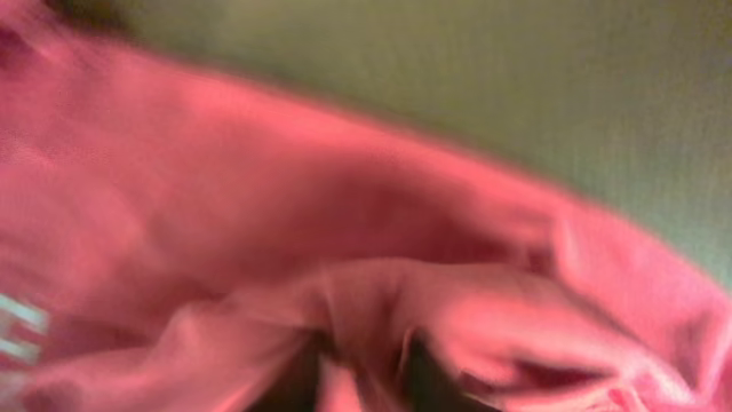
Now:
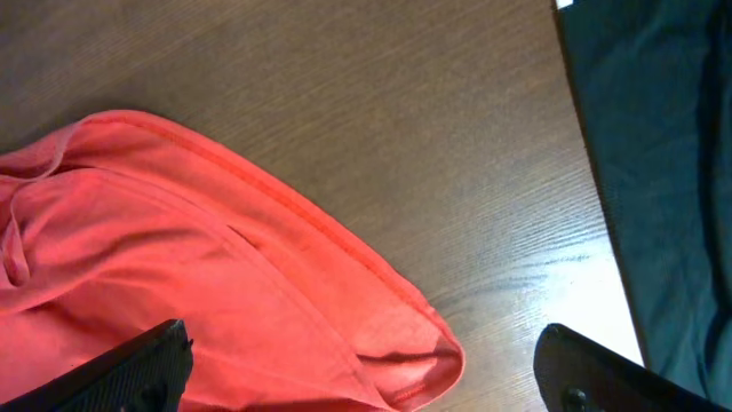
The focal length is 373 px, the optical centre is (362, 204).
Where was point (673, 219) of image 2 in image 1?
out of view
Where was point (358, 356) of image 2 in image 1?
out of view
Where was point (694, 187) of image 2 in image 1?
out of view
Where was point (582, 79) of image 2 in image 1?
out of view
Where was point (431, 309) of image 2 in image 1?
out of view
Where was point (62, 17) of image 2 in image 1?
out of view
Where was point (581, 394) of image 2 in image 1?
on the gripper
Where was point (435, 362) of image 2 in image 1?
out of view
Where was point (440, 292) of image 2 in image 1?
out of view
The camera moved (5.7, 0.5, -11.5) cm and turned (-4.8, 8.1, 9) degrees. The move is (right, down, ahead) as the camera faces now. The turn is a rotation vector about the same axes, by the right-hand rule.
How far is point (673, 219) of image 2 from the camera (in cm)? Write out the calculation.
Same point in image 1: out of view, so can't triangulate
Depth ~ 26.8 cm
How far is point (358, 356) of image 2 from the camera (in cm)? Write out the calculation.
Same point in image 1: out of view, so can't triangulate
Depth ~ 29.9 cm
